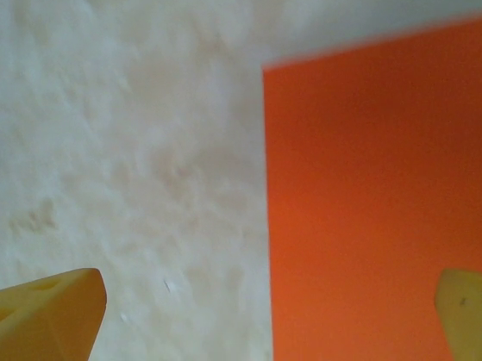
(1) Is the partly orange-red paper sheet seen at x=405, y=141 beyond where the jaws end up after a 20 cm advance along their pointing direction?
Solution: nope
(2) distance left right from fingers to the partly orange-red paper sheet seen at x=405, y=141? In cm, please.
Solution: 6.1 cm to the right
